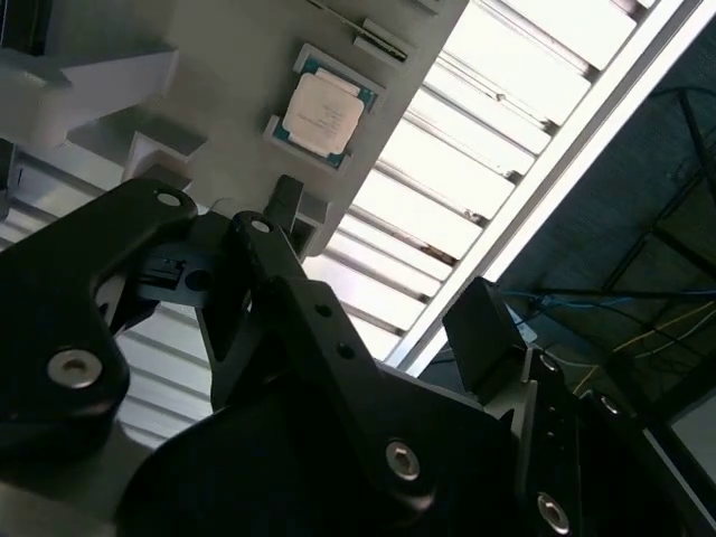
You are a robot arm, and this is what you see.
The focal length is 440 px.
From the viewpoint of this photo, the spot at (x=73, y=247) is 75mm away.
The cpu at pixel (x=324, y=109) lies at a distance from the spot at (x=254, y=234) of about 193mm.
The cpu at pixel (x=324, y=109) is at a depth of 276mm.
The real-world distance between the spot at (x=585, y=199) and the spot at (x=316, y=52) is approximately 1112mm.
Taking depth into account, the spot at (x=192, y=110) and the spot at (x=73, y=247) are 245mm apart.
